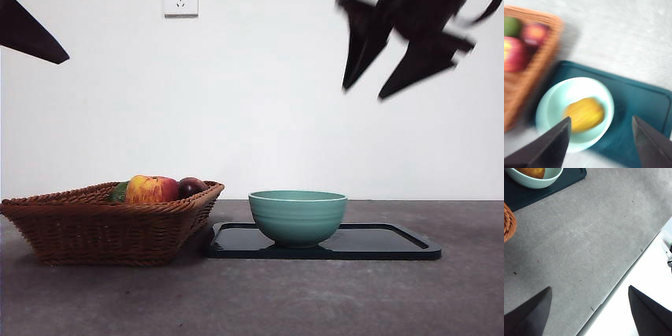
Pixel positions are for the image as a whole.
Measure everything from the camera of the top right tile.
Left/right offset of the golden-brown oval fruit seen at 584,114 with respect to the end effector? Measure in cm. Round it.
left: 3

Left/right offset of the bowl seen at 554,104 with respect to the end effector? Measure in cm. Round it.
left: 8

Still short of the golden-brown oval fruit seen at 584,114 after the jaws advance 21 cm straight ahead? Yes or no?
no

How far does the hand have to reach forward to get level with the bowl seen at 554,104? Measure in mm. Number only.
147

